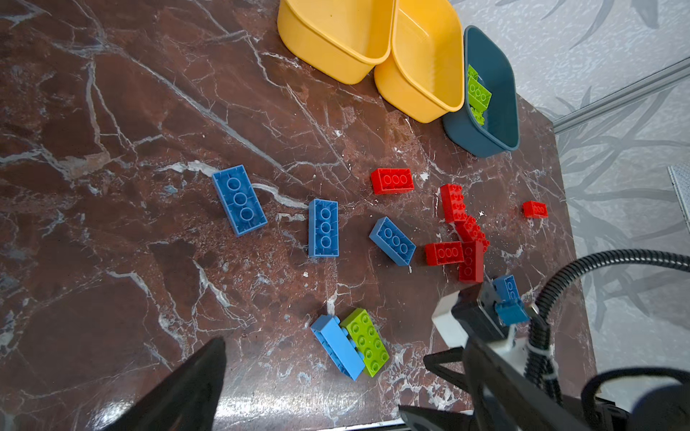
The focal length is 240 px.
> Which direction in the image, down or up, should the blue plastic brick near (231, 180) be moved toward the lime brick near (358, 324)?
Down
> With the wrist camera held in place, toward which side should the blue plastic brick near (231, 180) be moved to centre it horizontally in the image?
Right
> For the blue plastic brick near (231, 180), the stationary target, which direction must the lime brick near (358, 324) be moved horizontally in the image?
Left
